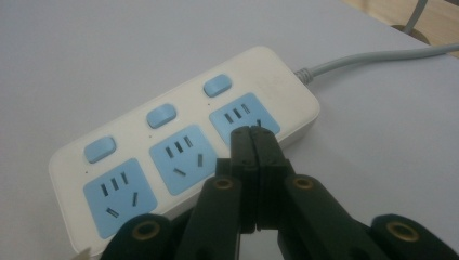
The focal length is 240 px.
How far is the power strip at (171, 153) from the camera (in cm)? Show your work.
True size ≈ 16.7 cm
Opposite edges: (62, 212), (303, 84)
Size in pixels = √((303 − 62)² + (212 − 84)²) = 273 px
Distance = focal length × true size / size in pixels = 240 × 16.7 / 273 = 14.7 cm
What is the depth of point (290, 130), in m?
0.148
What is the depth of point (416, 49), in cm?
20.3
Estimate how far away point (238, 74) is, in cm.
16.6
